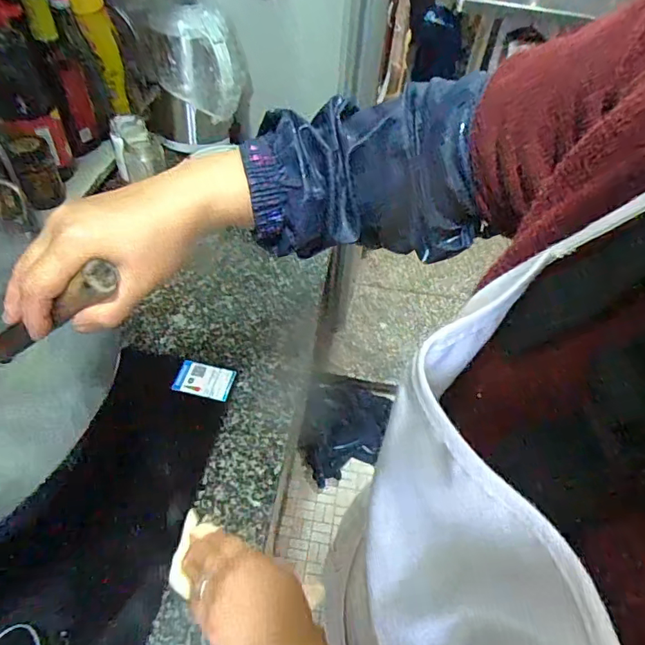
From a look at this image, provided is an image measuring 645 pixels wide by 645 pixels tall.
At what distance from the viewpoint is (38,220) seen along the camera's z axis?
759mm

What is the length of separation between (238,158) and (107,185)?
0.629 metres

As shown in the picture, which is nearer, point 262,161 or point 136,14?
point 262,161

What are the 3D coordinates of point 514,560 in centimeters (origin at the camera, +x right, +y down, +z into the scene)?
(6.0, 7.5, 15.8)

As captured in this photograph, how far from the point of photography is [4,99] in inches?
27.61

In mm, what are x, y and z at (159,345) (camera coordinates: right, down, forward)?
(-209, 30, 645)

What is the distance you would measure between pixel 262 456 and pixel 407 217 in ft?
1.094

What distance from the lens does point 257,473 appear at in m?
0.551

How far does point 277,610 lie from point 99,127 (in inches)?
31.05

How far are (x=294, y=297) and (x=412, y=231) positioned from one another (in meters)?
0.375

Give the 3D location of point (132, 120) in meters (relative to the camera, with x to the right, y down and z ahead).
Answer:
(-0.309, -0.329, 0.820)

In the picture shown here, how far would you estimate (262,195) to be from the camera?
0.334 m

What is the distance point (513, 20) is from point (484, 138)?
2464 millimetres

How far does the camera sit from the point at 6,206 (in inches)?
28.13

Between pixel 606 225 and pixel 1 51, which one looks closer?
pixel 606 225

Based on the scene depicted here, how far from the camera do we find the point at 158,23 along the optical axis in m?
0.803

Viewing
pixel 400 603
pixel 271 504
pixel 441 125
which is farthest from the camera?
pixel 271 504

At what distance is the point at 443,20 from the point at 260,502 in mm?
2348

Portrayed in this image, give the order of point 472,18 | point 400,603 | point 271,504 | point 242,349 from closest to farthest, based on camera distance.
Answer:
point 400,603, point 271,504, point 242,349, point 472,18

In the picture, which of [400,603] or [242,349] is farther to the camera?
[242,349]

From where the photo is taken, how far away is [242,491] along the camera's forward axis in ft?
1.756

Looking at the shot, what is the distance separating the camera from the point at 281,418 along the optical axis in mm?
601

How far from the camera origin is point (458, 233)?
0.352 metres
